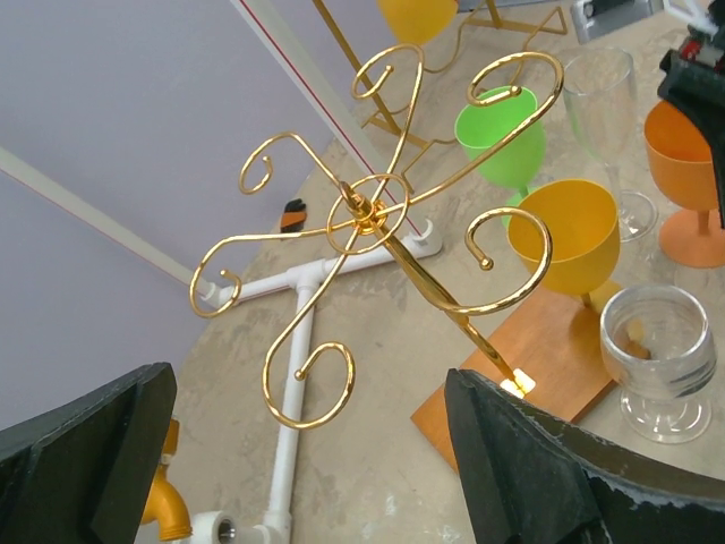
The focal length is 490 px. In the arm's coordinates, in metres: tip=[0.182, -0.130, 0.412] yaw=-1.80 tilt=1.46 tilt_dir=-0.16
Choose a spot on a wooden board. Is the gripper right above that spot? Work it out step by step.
Wooden board: at (545, 340)
Spot straight below the gripper: (558, 521)
Offset right in the picture ≈ 0.032 m, after correcting for the viewing angle (in raw pixels, the point is left of the landing spot)
Offset up in the picture ≈ 0.163 m
Picture right, in the arm's axes = (cos(yaw), sin(yaw)) = (cos(-1.80), sin(-1.80)) = (-0.227, -0.974)
Picture up, in the arm's axes = (-sin(yaw), cos(yaw)) = (0.974, -0.227)
Move = offset right × picture right + offset up × picture up = 0.032 × (-0.227, -0.974) + 0.163 × (0.974, -0.227) = (0.151, -0.068) m
New position = tip + move = (0.182, -0.130) + (0.151, -0.068) = (0.333, -0.198) m
Distance to move = √(0.151² + (-0.068)²) = 0.166 m
Lined up (within 0.02 m)? 0.166 ≥ 0.02, so no
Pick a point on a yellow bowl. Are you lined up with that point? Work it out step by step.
Yellow bowl: at (576, 206)
Spot straight below the gripper: (558, 521)
Offset right in the picture ≈ 0.097 m
Offset up in the picture ≈ 0.228 m
Picture right, in the arm's axes = (cos(yaw), sin(yaw)) = (cos(-1.80), sin(-1.80)) = (-0.227, -0.974)
Picture up, in the arm's axes = (-sin(yaw), cos(yaw)) = (0.974, -0.227)
Move = offset right × picture right + offset up × picture up = 0.097 × (-0.227, -0.974) + 0.228 × (0.974, -0.227) = (0.200, -0.146) m
New position = tip + move = (0.182, -0.130) + (0.200, -0.146) = (0.382, -0.276) m
Distance to move = √(0.200² + (-0.146)²) = 0.248 m
Lined up (within 0.02 m)? 0.248 ≥ 0.02, so no
